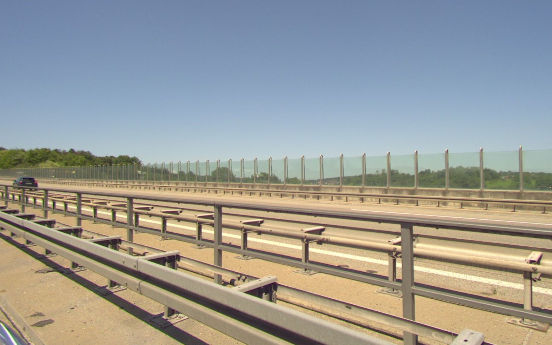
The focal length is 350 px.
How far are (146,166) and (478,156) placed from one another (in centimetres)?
4178

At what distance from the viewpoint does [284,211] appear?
18.0 meters

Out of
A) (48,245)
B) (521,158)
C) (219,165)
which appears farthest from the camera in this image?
(219,165)

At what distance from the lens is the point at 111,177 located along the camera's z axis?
57689 millimetres

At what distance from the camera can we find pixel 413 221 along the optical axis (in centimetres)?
1343

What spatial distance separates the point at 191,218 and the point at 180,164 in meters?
38.7

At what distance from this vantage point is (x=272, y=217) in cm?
1470

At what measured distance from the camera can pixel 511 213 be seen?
700 inches

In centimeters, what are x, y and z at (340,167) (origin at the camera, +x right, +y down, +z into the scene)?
(506, -35, 2725)

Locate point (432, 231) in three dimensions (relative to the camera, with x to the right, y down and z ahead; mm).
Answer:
(4752, 1751, 10471)

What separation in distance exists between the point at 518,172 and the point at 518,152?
1097 millimetres

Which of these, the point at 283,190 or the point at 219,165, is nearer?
the point at 283,190

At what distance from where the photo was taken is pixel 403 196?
73.5ft

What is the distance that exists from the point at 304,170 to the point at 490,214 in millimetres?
15212

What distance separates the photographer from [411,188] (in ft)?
76.7

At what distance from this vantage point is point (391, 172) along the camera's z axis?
2472 centimetres

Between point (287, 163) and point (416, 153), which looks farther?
point (287, 163)

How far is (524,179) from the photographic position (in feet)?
62.1

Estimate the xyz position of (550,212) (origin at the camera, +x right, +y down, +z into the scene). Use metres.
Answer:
(14.52, 2.03, 17.97)

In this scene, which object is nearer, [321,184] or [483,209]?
[483,209]

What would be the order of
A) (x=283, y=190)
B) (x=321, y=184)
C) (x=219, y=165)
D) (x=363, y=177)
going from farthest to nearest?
(x=219, y=165)
(x=283, y=190)
(x=321, y=184)
(x=363, y=177)

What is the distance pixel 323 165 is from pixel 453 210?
37.4 ft

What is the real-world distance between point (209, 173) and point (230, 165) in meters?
4.37
